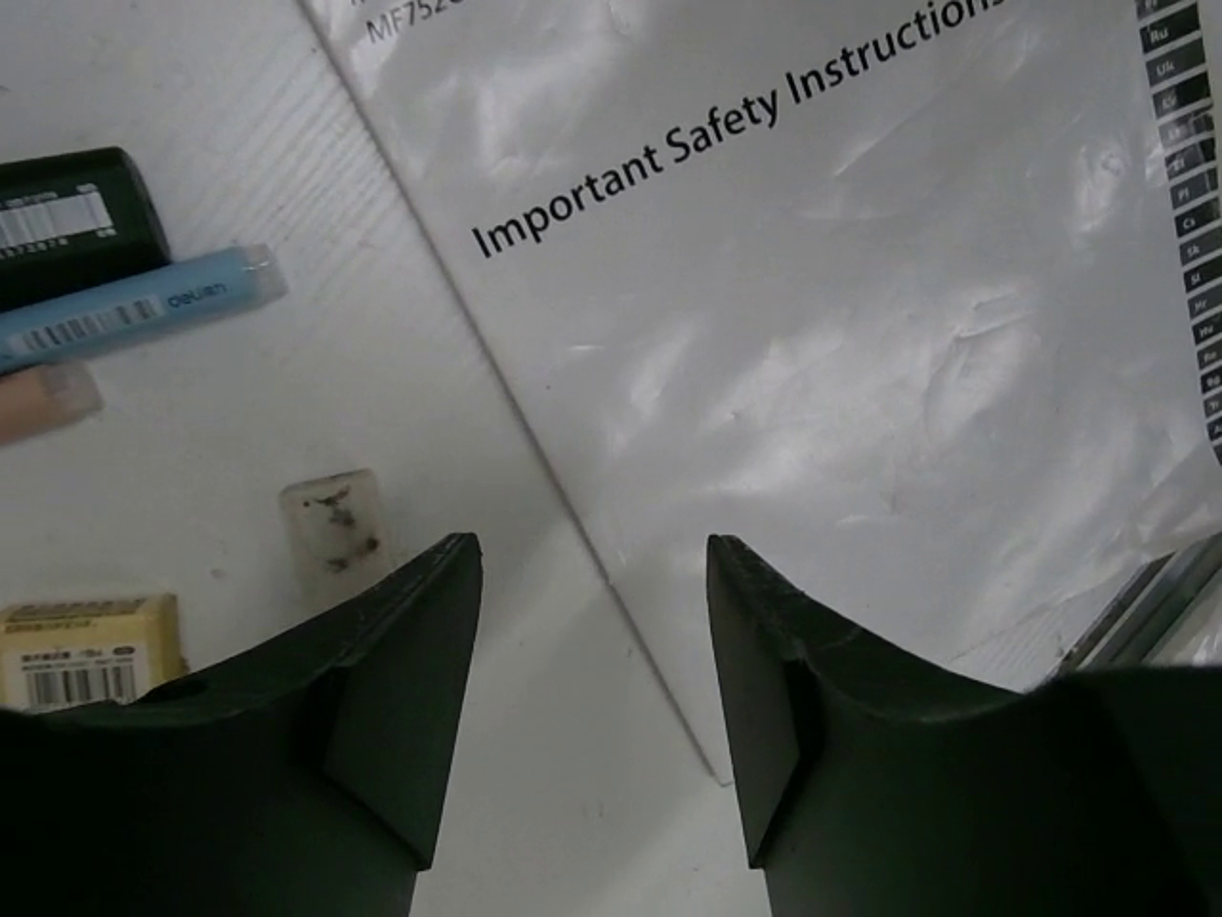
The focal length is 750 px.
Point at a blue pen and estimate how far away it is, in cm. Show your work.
Position in the image: (144, 316)
Edge pixels: (129, 280), (145, 337)
Size in pixels = √((145 - 129)² + (337 - 280)²) = 59 px
Real size ≈ 1.2 cm
Depth = focal length · real size / size in pixels = 750 · 1.2 / 59 = 15.3 cm
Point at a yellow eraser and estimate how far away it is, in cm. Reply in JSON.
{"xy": [86, 652], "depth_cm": 15.8}
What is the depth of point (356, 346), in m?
0.171
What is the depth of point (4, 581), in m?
0.163
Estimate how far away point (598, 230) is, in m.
0.180
